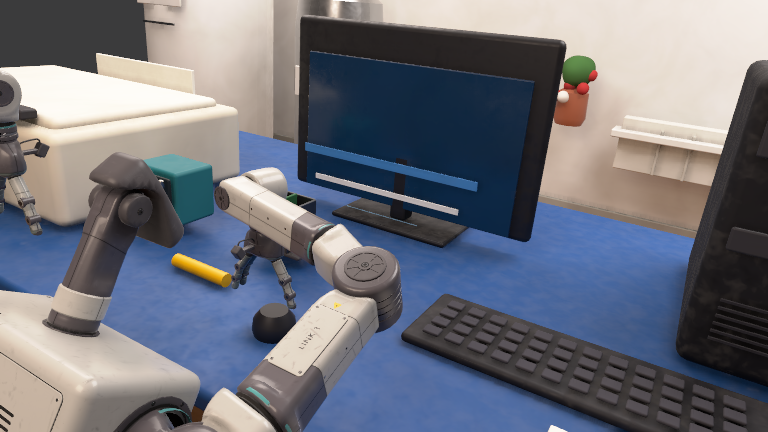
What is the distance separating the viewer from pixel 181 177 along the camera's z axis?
149.8cm

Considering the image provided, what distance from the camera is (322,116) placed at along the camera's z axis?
1.849 metres

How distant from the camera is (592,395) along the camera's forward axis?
3.370 feet

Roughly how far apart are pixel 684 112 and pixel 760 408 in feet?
10.111

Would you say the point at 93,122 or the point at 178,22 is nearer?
the point at 93,122

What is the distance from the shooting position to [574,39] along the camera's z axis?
3.843 m

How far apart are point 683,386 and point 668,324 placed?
0.316 metres

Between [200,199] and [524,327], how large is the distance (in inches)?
38.11

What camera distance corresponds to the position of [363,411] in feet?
3.204

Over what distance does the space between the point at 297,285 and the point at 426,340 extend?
15.55 inches

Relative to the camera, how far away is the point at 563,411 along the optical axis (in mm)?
1016

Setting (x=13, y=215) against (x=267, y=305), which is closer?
(x=267, y=305)

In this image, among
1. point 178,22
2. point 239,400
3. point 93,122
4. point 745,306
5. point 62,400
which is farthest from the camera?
point 178,22

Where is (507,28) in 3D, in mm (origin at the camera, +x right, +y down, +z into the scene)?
(922, -1400, 4059)

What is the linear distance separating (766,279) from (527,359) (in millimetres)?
486

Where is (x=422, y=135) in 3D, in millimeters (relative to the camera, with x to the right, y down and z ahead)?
(119, -248, 1674)

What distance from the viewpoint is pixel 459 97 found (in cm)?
157.8

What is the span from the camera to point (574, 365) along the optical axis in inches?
43.77

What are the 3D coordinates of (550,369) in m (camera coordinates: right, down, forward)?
(0.335, 0.309, 1.093)

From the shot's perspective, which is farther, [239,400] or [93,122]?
[93,122]

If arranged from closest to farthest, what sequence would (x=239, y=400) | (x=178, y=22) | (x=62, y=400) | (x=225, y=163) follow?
1. (x=62, y=400)
2. (x=239, y=400)
3. (x=225, y=163)
4. (x=178, y=22)

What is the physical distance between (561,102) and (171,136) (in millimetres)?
2697

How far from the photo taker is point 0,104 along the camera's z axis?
0.919 m
